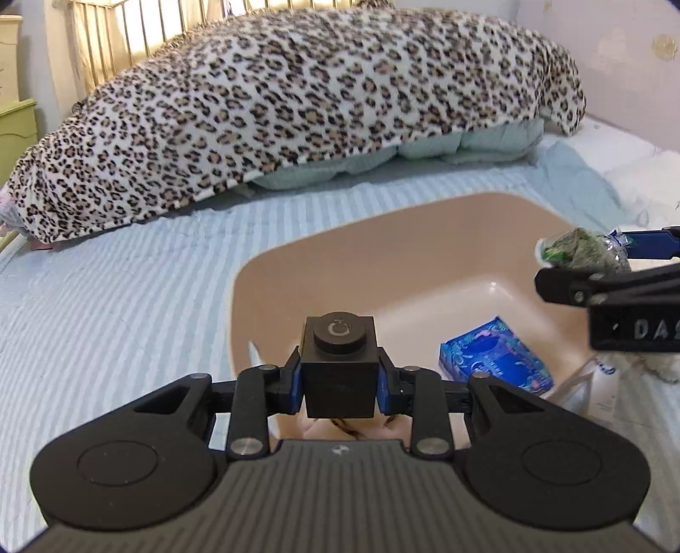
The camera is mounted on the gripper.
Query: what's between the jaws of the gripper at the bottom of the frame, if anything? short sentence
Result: A black block with a round knob on top is between its jaws.
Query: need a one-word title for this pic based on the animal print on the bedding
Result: Leopard
Query: In this image, which is closer: the small black cube seen at (338, 366) or the striped sheet seen at (106, 298)?
Result: small black cube
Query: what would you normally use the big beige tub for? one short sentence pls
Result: It's normally used for holding or carrying loose items.
Query: Work out how far the point at (439, 410) is from the camera's viewpoint. [cm] Just the number.
Result: 7.4
Query: How far is the bin seen at (263, 272) from me, looking through this camera (cm)? Just the number.
Result: 26.0
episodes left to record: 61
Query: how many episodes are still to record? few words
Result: 61 episodes
